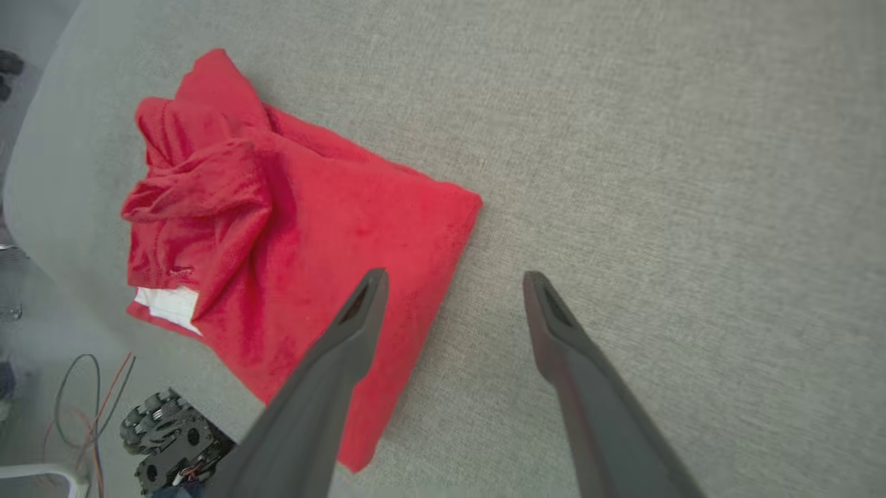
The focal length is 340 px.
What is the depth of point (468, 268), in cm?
17.8
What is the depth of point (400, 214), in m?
0.16
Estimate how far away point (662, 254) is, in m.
0.15
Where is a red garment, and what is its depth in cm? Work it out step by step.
Pixel: (268, 209)
Edge pixels: (215, 351), (338, 136)
Size in the image = sqrt((338 - 215)^2 + (351 - 136)^2) = 248 px
Physical size: about 13.1 cm
Depth = focal length * physical size / size in the image = 340 * 13.1 / 248 = 18.0 cm
